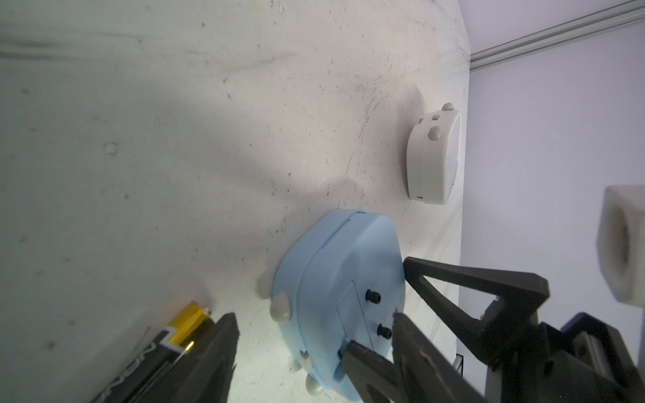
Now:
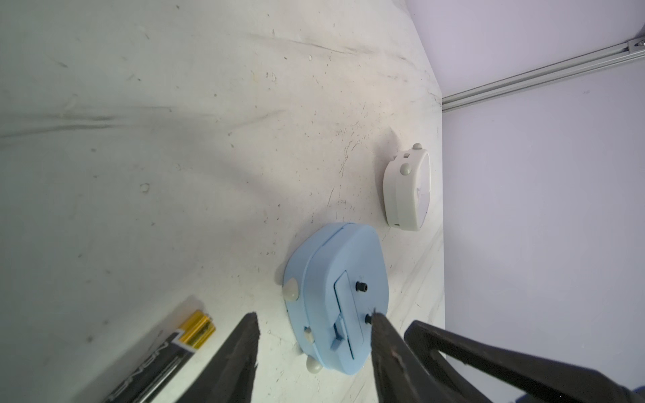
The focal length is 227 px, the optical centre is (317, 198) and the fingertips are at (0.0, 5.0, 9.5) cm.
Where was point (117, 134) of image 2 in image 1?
[61, 70]
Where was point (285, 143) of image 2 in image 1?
[296, 96]
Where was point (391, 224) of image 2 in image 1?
[412, 196]
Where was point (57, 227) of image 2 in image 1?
out of view
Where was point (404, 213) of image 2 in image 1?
[430, 185]
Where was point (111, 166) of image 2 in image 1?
[57, 116]
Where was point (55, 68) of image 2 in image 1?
out of view
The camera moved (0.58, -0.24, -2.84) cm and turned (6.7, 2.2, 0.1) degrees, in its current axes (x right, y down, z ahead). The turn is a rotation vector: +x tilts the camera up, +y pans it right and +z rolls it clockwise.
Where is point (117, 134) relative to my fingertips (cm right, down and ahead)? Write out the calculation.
In image 1: (61, 70)
Lens distortion: small
With the camera's turn undone = (61, 70) rotated by (-6.7, -2.2, -0.1) degrees = (56, 99)
Parallax in x = 56 - 117 = -61 px
Pixels from centre = 56 - 317 = -261 px
Depth = (focal length * move right - pixels from centre * move ahead) / parallax = (227 * 0.58 - (-261) * (-2.84)) / (-61) = (131.66 - 741.24) / (-61) = -609.58 / (-61) = 10.0 cm
Right of the camera = (x - centre x) * depth / focal length = (117 - 317) * 10.0 / 227 = -8.8 cm
Down from the camera = (y - centre y) * depth / focal length = (134 - 198) * 10.0 / 227 = -2.8 cm
Offset = (right, down, depth) - fingertips = (-8.8, -2.8, 10.0) - (0.0, 5.0, 9.5) = (-8.8, -7.8, 0.5) cm
Is that point where the fingertips would close? no
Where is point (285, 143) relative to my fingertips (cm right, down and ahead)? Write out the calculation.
In image 1: (296, 96)
Lens distortion: small, but non-square pixels can throw off triangulation
Depth ≈ 17.3 cm
Right of the camera ≈ -2.4 cm
Down from the camera ≈ -4.0 cm
Offset = (right, down, depth) - fingertips = (-2.4, -4.0, 17.3) - (0.0, 5.0, 9.5) = (-2.4, -9.0, 7.8) cm
Is that point where the fingertips would close? no
